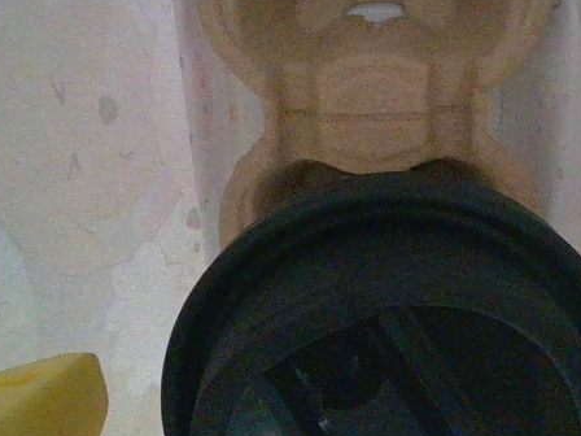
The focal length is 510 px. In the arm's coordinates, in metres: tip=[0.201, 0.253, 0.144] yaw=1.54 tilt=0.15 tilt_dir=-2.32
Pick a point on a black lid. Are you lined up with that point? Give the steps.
Black lid: pixel (389, 325)
Going straight down, the gripper lands at: (344, 374)
Gap right in the image: about 0.009 m
Gap up in the image: about 0.014 m
Image right, in the arm's axes = (cos(yaw), sin(yaw)) = (cos(1.54), sin(1.54)) = (0.031, 1.000)
Image up, in the arm's axes = (-sin(yaw), cos(yaw)) = (-1.000, 0.031)
Move = gap right * image right + gap up * image up = 0.009 * (0.031, 1.000) + 0.014 * (-1.000, 0.031) = (-0.014, 0.009) m
Target = tip + move = (0.201, 0.253) + (-0.014, 0.009) = (0.187, 0.262) m
Length of the move = sqrt((-0.014)^2 + 0.009^2) = 0.017 m
Lined up (within 0.02 m)? 0.017 < 0.02, so yes
